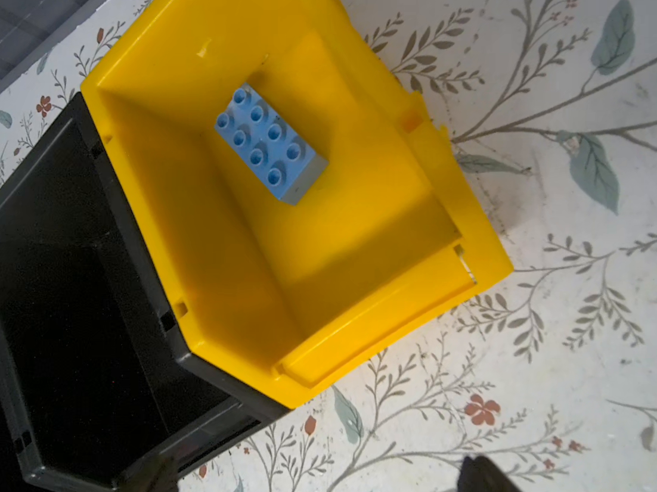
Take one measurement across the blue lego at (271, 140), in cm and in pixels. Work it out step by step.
True span ~ 3.0 cm
Edge pixels: (247, 165), (287, 125)
Span in the image = sqrt((287 - 247)**2 + (165 - 125)**2) = 57 px
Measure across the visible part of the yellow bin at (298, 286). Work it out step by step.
True span ~ 11.9 cm
Edge pixels: (142, 230), (392, 75)
Span in the image = sqrt((392 - 142)**2 + (230 - 75)**2) = 294 px
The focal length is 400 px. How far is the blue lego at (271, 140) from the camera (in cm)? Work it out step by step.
Distance from the camera = focal length * true span / span in the image = 400 * 3.0 / 57 = 21.1 cm
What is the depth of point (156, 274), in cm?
17.4
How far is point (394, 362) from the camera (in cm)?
21.0
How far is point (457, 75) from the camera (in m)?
0.202
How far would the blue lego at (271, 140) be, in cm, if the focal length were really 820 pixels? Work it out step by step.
Distance from the camera = focal length * true span / span in the image = 820 * 3.0 / 57 = 43.2 cm
